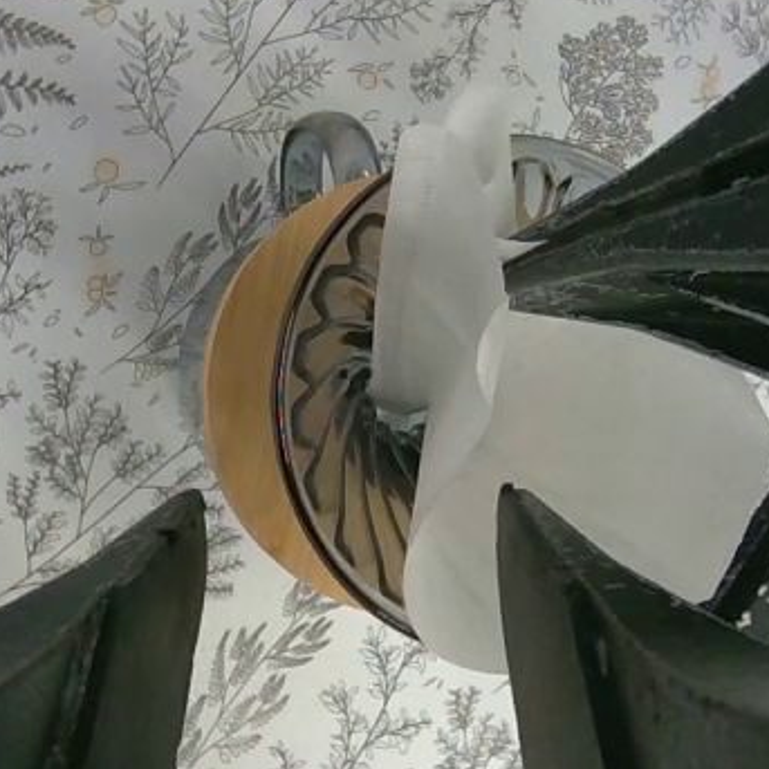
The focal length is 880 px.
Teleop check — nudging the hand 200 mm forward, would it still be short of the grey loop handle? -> No
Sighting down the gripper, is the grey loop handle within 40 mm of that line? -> Yes
